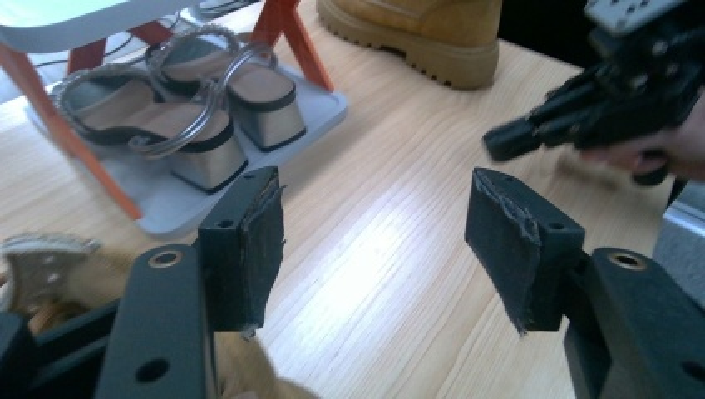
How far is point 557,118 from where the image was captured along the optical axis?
0.290 metres

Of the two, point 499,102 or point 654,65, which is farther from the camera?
point 499,102

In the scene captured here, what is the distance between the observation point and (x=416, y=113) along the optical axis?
407 mm

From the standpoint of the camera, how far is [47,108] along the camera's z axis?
23.7cm

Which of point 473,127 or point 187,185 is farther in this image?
point 473,127

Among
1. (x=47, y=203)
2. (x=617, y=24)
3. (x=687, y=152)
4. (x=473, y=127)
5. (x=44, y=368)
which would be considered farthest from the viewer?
(x=473, y=127)

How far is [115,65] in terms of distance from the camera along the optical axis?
363 millimetres

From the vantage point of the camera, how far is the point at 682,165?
0.924 ft

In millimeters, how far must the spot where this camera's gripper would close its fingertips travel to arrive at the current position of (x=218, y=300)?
52

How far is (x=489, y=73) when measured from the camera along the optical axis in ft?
1.421

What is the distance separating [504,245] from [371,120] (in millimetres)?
320

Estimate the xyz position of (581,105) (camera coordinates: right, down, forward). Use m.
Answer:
(0.181, -0.074, 0.283)

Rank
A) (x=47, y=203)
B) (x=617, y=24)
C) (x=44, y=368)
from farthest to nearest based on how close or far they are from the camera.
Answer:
(x=47, y=203) > (x=617, y=24) > (x=44, y=368)

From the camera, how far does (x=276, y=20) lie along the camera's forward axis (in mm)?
389

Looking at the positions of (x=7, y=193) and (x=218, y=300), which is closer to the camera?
(x=218, y=300)

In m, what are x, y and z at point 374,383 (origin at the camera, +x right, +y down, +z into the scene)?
(0.015, 0.117, 0.230)

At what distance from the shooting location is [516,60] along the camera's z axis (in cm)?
49.3

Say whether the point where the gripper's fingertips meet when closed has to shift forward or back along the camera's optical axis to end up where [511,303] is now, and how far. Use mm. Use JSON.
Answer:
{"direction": "back", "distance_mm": 18}

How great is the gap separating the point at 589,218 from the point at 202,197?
0.342 m

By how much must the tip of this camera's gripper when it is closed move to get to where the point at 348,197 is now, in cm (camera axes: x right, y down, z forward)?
(-0.8, 0.3, 21.8)

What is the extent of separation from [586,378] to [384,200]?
0.857 feet

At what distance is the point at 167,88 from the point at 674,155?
47.6 cm

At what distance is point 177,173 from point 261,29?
208 mm

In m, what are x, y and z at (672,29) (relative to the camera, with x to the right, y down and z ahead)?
(0.195, -0.103, 0.218)

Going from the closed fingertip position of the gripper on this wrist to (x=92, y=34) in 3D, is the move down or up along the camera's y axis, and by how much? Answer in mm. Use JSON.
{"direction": "up", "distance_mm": 74}

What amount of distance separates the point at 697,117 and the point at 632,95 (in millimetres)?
46

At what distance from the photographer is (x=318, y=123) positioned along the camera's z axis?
37.2cm
